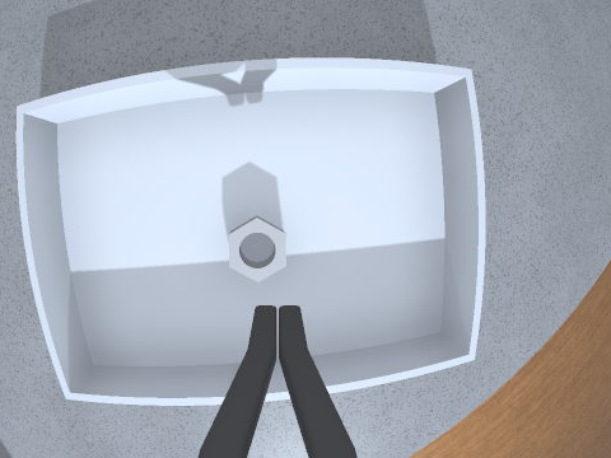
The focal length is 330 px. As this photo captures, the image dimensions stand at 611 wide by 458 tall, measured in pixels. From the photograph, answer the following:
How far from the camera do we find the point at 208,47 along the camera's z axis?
0.182 meters

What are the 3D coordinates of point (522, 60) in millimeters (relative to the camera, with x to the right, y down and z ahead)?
(193, -145, 218)

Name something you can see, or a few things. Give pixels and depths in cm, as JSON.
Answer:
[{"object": "tray", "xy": [224, 160], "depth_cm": 19.0}, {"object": "nut", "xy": [261, 266], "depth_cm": 18.7}]

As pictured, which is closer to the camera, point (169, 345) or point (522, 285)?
point (169, 345)

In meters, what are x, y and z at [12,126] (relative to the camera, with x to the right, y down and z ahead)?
(-0.211, -0.076, 0.163)

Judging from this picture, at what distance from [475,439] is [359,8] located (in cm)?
161.9

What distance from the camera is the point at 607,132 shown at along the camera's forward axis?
0.808ft

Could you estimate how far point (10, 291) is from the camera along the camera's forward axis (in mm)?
176

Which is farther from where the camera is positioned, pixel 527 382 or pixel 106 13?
pixel 527 382

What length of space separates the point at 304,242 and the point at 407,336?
105mm

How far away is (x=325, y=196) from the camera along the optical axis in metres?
0.202

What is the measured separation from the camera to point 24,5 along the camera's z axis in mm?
149

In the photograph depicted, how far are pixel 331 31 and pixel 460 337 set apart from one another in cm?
22.3

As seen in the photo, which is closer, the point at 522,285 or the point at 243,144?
the point at 243,144

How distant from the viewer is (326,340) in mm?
213

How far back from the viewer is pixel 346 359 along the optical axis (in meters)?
0.205

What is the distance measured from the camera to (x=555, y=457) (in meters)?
1.337

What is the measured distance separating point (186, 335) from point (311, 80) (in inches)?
6.93
